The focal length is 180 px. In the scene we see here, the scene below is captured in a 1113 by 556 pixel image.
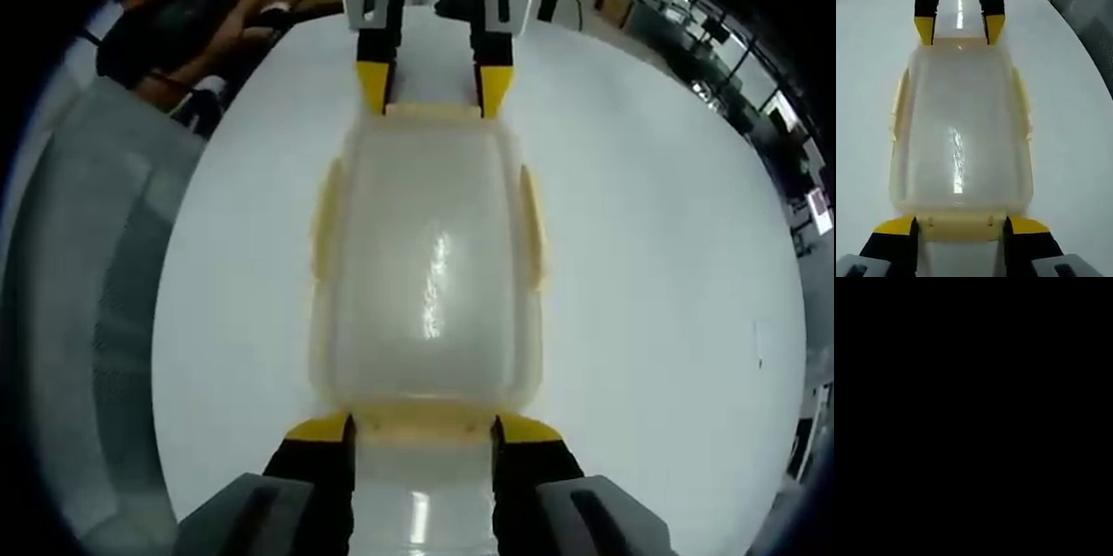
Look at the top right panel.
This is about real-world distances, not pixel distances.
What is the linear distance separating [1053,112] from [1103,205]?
0.108 metres

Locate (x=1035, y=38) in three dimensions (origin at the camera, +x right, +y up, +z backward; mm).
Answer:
(85, 138, -209)

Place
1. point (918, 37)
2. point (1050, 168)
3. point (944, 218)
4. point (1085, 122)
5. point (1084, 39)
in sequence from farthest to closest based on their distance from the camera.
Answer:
point (1084, 39) → point (918, 37) → point (1085, 122) → point (1050, 168) → point (944, 218)

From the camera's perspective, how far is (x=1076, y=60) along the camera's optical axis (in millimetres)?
200

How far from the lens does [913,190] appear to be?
120 millimetres

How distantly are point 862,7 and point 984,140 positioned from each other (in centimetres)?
40.3

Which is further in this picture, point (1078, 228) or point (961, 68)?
point (961, 68)

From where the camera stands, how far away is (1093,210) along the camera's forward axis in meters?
0.128

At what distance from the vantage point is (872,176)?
131mm

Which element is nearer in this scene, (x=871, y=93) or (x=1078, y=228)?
(x=1078, y=228)

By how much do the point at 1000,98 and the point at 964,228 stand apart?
110mm

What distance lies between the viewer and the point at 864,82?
6.58 inches

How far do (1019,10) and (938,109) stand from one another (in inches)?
9.72

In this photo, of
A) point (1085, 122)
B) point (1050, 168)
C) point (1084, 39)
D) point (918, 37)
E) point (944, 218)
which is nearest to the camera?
point (944, 218)

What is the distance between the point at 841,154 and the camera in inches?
5.32

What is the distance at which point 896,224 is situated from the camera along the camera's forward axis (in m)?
0.090

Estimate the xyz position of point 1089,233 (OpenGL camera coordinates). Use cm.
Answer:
(10.6, -8.8, -12.0)

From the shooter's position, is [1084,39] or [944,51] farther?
[1084,39]

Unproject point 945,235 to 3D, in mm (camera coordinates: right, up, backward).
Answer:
(-19, -66, -106)

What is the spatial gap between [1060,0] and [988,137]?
0.385m

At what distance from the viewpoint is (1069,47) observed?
0.211 meters

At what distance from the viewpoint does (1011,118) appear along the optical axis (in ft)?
0.479

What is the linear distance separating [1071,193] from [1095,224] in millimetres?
45
